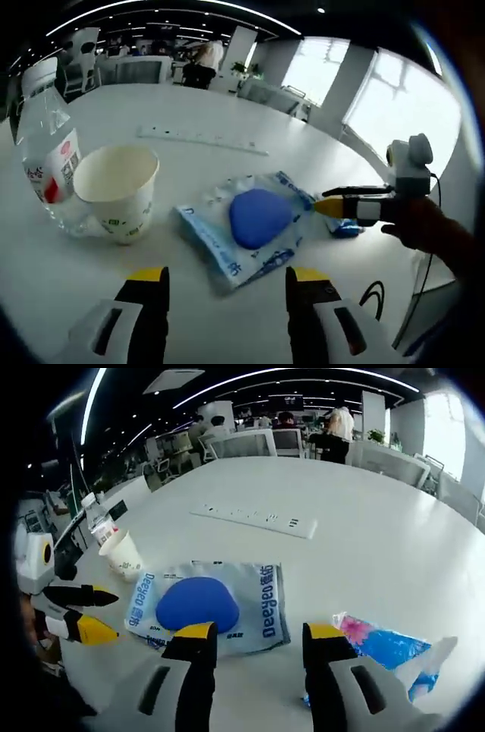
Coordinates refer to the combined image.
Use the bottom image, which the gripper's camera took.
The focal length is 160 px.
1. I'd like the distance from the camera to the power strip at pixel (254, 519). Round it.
0.32 metres
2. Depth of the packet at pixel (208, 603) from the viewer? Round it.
0.18 metres
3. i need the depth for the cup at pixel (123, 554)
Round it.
0.19 metres
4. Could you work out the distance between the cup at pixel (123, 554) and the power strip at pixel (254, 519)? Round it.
0.25 metres
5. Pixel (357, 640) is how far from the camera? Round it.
0.12 metres
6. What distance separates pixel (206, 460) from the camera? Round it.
2.66 metres
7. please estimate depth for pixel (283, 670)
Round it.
0.13 metres
